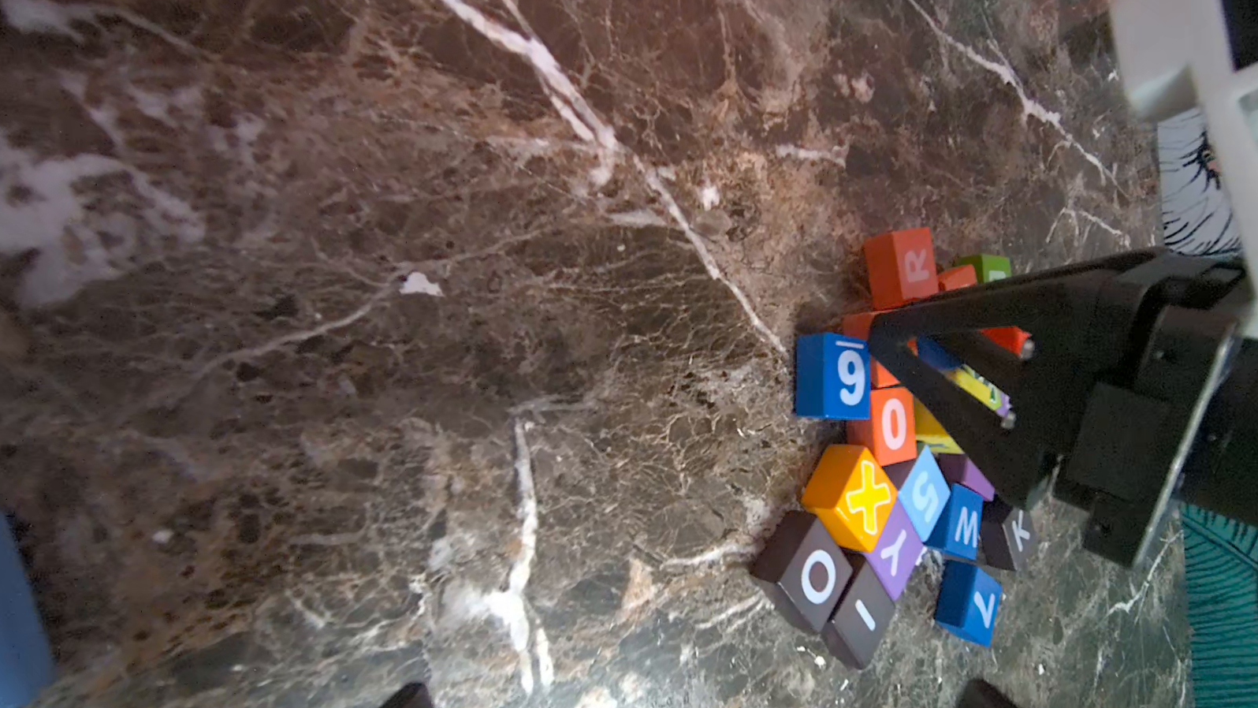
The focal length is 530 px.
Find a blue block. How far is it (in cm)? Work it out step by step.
Location: (834, 368)
Edges: (833, 418), (834, 333)
Apparent size = √((834 − 833)² + (418 − 333)²) = 85 px
Real size ≈ 3.0 cm
Depth = focal length × real size ÷ apparent size = 530 × 3.0 ÷ 85 = 18.7 cm
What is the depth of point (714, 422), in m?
0.187
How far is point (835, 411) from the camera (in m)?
0.201
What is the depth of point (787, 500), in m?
0.207
